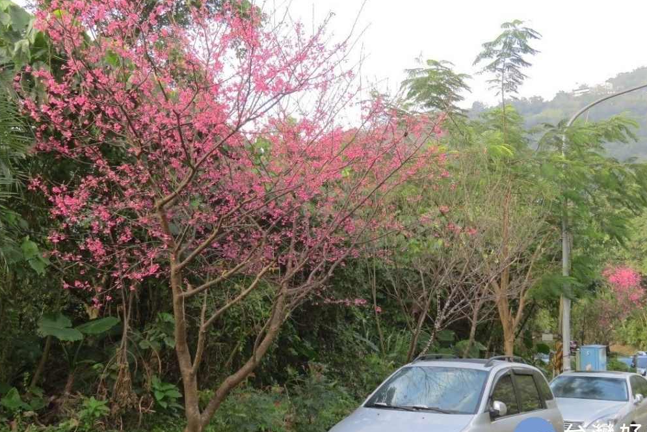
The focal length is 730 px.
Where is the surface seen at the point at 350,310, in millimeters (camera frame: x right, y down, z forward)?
(518, 1796, 13855)

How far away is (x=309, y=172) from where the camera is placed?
26.7 feet

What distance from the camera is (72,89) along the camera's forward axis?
27.7 feet

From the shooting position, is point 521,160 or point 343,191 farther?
point 521,160

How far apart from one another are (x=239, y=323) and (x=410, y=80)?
816 cm

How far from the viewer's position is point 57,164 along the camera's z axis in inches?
346

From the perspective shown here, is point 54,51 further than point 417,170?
No

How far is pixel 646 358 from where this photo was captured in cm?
2742

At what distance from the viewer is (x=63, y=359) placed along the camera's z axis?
9.02 meters

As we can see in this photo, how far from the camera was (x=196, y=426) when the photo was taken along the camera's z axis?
7338 mm

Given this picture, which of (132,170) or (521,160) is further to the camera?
(521,160)

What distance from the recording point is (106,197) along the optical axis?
346 inches

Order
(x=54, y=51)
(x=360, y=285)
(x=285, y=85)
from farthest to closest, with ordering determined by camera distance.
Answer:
(x=360, y=285)
(x=54, y=51)
(x=285, y=85)

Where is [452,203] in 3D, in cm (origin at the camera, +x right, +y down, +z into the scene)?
(232, -22, 1312)

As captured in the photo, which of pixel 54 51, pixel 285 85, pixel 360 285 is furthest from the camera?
pixel 360 285

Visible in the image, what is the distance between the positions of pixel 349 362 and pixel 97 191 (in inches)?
248

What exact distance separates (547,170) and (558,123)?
3.12 meters

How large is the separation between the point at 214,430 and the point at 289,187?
134 inches

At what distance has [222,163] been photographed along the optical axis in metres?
8.36

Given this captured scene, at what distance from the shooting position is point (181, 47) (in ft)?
25.1

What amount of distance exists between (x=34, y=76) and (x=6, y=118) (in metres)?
0.75

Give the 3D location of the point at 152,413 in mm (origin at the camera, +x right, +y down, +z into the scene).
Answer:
(-2094, 2417, 8923)

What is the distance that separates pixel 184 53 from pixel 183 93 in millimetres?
423
